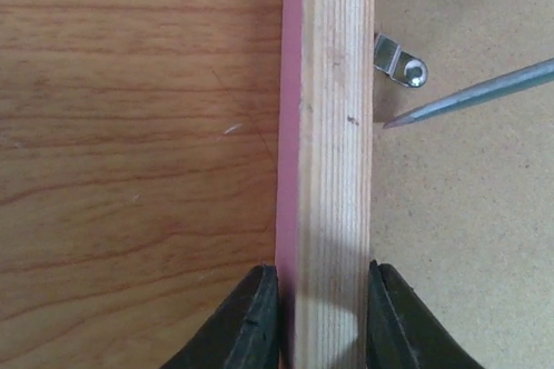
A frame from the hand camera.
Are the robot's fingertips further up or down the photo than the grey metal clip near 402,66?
down

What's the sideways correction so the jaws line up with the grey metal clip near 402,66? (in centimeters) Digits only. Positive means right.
+1.9

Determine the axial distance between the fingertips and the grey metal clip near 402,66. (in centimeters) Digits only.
3.1

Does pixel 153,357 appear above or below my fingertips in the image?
below

